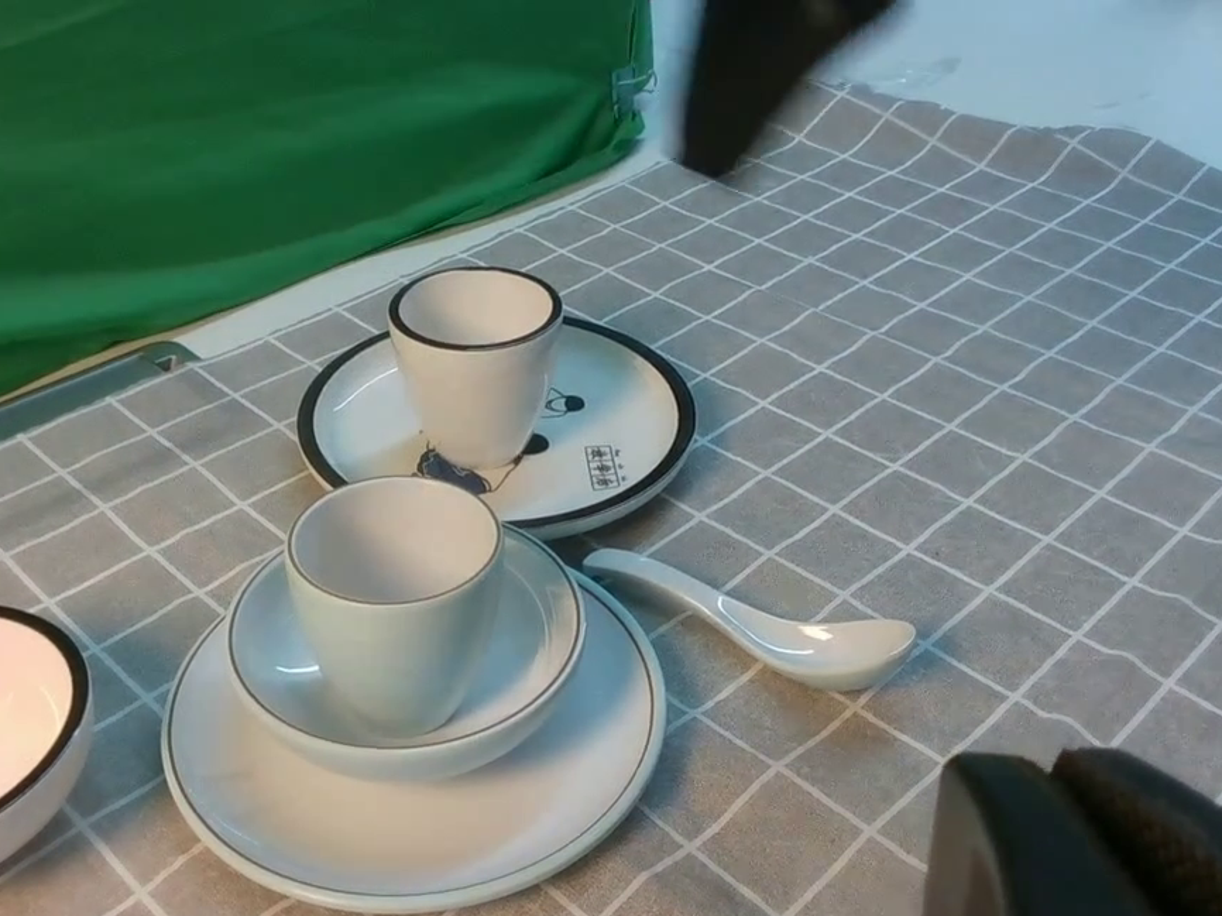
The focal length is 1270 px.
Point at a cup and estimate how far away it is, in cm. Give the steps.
Position in the image: (474, 315)
Opposite edges: (448, 460), (483, 267)
Apparent span = √((483 − 448)² + (460 − 267)²) = 196 px
Real span ≈ 9.1 cm
Depth = focal length × real span / apparent span = 1270 × 9.1 / 196 = 59.0 cm
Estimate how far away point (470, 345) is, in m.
0.54
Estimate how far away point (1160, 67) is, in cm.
104.2
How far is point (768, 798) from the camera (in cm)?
45.4
